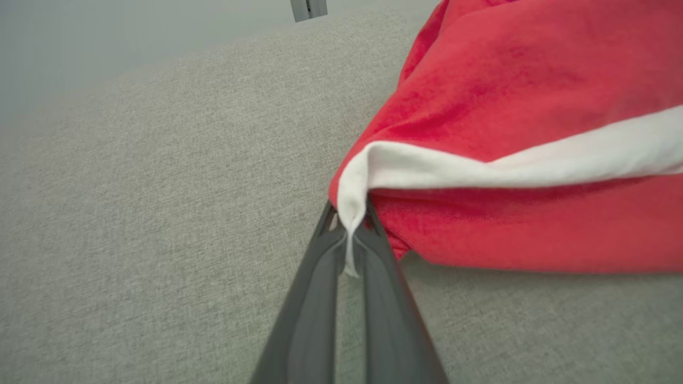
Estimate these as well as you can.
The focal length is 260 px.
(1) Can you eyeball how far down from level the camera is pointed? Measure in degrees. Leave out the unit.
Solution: 58
